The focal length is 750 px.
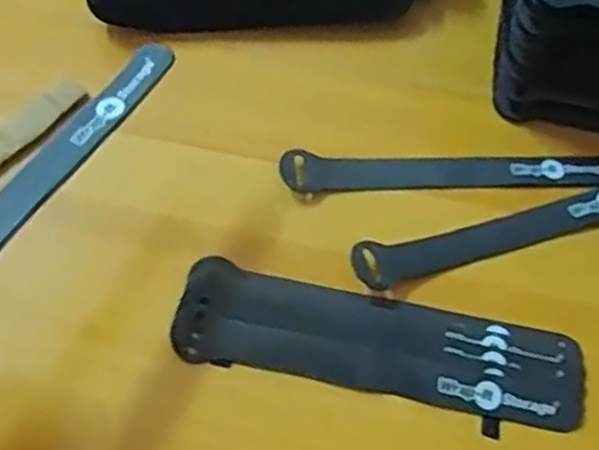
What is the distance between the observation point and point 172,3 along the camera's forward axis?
0.464m

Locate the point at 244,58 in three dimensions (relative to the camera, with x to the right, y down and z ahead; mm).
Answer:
(-34, -103, 457)

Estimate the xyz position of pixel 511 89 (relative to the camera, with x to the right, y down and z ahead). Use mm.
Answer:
(123, -79, 437)

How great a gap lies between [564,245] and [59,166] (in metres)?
0.271

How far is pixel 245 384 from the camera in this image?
375mm

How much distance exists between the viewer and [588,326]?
1.303 ft

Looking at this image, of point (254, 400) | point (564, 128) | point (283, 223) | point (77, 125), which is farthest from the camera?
point (564, 128)

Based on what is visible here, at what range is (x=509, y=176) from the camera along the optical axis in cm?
43.5

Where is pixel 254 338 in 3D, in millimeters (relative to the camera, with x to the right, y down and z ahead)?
(-22, 56, 381)

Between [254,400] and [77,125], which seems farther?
[254,400]

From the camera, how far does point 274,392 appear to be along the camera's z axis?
375mm

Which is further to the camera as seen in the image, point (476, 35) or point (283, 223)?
point (476, 35)

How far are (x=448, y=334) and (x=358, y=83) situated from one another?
16.7 centimetres

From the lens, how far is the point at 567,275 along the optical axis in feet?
1.348

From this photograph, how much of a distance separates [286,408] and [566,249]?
17.5cm

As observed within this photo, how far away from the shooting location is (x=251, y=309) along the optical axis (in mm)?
382

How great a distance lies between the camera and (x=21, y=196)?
302 millimetres

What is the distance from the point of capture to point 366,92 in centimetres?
46.2

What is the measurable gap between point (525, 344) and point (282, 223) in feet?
0.455

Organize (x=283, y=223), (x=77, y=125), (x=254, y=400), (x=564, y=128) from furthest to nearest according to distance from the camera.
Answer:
(x=564, y=128)
(x=283, y=223)
(x=254, y=400)
(x=77, y=125)

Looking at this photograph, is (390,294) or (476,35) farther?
(476,35)

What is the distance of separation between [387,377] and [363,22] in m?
0.234
